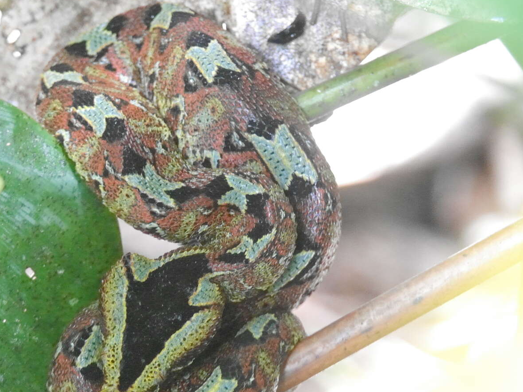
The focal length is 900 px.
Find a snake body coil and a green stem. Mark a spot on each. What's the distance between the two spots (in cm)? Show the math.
Snake body coil: pixel (204, 199), depth ≈ 44.1 cm
Green stem: pixel (393, 68), depth ≈ 41.4 cm
Gap in the image plane ≈ 10.4 cm
Depth gap = 44.1 − 41.4 = 2.7 cm
Total distance = √(gap in the image plane² + depth gap²) = √(10.4² + 2.7²) = 10.7 cm
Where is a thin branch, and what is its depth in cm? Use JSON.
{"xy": [427, 291], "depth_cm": 34.8}
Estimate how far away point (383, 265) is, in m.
0.598
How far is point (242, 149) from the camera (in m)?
0.460
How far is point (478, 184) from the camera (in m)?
0.593
